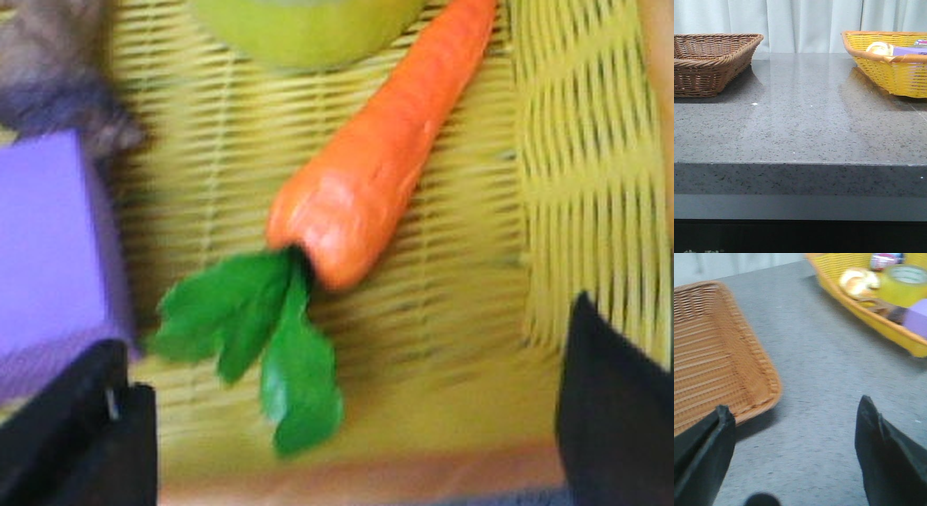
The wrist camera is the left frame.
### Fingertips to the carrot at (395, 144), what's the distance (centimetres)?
18.0

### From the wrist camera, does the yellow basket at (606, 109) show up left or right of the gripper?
right

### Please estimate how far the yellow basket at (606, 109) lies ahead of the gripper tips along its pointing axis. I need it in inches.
7.1

